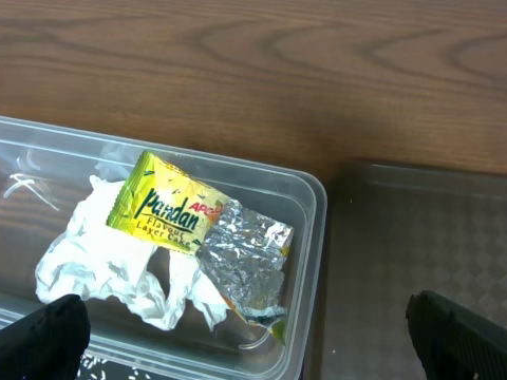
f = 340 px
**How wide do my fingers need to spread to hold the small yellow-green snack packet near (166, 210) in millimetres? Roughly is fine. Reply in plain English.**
roughly 64 mm

